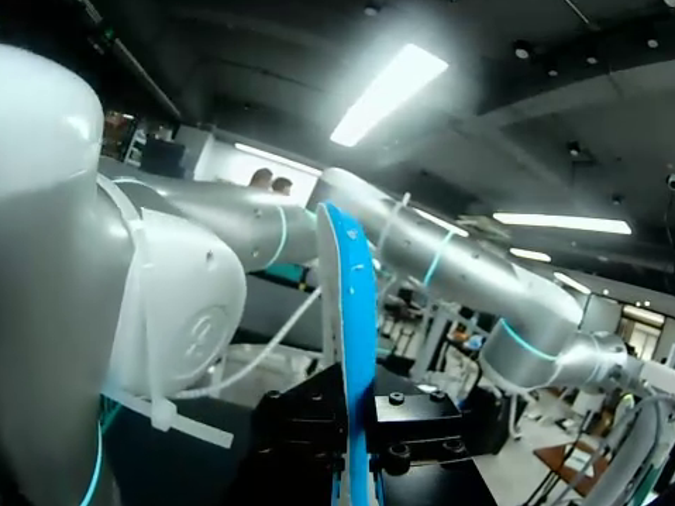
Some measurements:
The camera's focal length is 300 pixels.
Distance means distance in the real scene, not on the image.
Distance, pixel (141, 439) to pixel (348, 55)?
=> Straight line: 3.10 m.
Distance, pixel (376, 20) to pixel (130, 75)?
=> Straight line: 3.60 m.
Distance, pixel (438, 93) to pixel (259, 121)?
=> Straight line: 2.98 m.
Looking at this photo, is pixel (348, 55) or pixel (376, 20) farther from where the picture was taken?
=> I think pixel (348, 55).
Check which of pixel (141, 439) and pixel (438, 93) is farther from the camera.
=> Pixel (438, 93) is deeper.
